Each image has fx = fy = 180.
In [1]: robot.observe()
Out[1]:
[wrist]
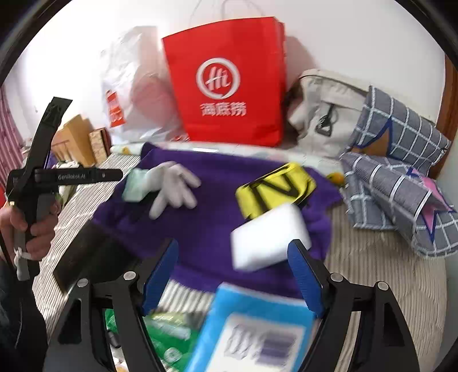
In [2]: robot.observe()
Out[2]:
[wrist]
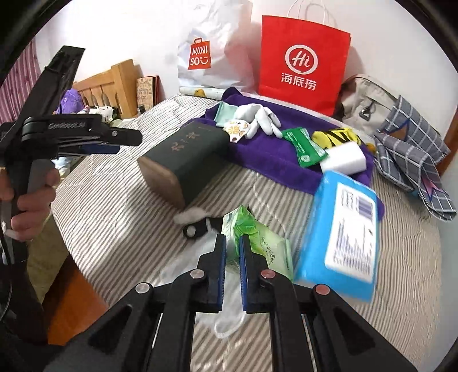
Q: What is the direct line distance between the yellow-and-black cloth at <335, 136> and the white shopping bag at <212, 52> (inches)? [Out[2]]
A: 15.0
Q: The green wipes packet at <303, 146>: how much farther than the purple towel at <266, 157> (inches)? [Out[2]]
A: 1.7
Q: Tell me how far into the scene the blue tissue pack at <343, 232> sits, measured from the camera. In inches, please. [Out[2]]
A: 6.0
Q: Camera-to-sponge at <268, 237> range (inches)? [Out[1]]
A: 6.6
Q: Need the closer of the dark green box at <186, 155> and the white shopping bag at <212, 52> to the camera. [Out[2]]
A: dark green box
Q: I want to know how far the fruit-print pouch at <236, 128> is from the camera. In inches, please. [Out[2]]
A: 12.8
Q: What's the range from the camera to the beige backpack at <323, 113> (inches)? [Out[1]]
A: 10.5
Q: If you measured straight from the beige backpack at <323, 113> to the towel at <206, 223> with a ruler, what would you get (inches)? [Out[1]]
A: 11.0
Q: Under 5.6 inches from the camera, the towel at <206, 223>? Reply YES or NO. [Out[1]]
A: NO.
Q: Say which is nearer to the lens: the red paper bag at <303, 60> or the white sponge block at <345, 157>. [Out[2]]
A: white sponge block
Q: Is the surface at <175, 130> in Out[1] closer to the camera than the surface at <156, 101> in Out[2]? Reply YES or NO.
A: YES.
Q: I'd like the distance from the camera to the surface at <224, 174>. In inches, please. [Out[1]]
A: 12.1
